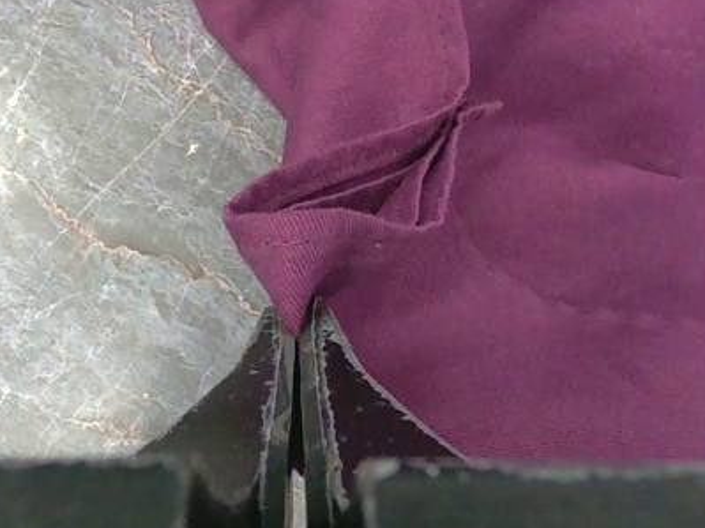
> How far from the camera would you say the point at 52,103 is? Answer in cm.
25.1 centimeters
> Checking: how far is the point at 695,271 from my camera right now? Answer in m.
0.286 meters
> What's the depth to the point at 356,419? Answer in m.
0.090 meters
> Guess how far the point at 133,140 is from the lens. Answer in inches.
10.1 inches
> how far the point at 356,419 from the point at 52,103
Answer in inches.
8.0 inches
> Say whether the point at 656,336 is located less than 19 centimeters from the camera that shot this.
no
